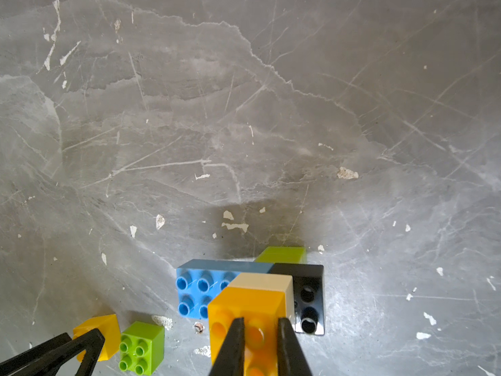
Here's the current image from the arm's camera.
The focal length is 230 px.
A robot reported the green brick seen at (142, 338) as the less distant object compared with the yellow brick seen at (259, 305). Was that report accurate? No
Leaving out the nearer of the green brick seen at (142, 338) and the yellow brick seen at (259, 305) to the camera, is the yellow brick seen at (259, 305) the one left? No
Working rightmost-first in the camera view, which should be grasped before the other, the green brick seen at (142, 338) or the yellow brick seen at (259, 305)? The yellow brick
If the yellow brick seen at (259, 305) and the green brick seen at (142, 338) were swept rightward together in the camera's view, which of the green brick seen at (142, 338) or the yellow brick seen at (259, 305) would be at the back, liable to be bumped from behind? The green brick
